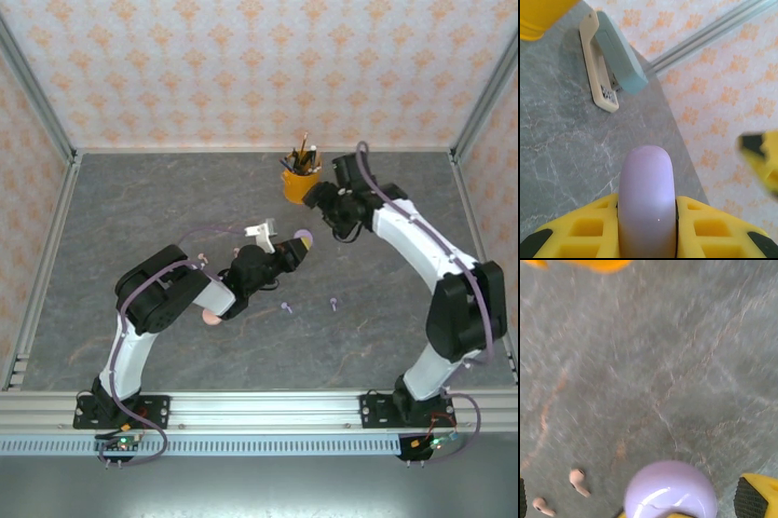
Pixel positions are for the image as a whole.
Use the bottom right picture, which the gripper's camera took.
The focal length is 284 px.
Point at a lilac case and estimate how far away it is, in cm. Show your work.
Pixel: (671, 498)
Opposite edges: (623, 500), (716, 497)
Apparent size = sqrt((716 - 623)^2 + (500 - 497)^2) = 93 px
Real size ≈ 4.9 cm
Depth = focal length * real size / apparent size = 284 * 4.9 / 93 = 15.0 cm
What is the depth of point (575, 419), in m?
0.312
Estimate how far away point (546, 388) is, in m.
0.331
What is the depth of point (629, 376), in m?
0.266
